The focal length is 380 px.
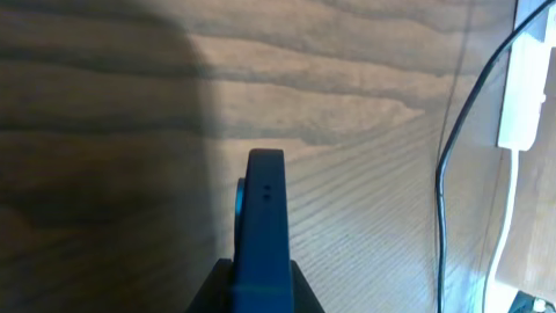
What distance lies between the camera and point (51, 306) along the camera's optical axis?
83 mm

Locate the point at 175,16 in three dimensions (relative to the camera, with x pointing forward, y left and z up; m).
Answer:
(0.093, 0.026, 0.035)

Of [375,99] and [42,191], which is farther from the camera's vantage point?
[375,99]

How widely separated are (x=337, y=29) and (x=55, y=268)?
0.409 feet

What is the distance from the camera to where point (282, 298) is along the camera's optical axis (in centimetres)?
7.0

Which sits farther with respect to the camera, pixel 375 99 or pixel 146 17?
pixel 375 99

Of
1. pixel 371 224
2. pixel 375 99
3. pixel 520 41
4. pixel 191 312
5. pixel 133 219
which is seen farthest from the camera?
pixel 520 41

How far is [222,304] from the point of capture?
7.0 cm

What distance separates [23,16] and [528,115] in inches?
16.74

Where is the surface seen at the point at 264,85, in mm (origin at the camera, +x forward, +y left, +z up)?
(122, 5, 23)

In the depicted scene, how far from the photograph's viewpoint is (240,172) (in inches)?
4.78

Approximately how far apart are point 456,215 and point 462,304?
141 millimetres

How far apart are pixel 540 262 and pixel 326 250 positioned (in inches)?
32.31

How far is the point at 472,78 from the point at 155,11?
0.284 meters

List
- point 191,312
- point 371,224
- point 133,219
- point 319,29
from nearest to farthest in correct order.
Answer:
point 191,312 → point 133,219 → point 319,29 → point 371,224

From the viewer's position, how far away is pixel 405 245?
0.253 metres

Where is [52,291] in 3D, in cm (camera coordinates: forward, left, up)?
(8.2, 5.0, -3.0)

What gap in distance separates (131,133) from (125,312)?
0.155 ft

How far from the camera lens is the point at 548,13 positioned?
33.7 centimetres

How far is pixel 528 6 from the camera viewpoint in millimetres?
351

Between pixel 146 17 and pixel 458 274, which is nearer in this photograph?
pixel 146 17

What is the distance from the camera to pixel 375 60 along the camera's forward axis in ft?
0.582

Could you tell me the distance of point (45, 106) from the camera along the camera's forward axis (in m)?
0.074
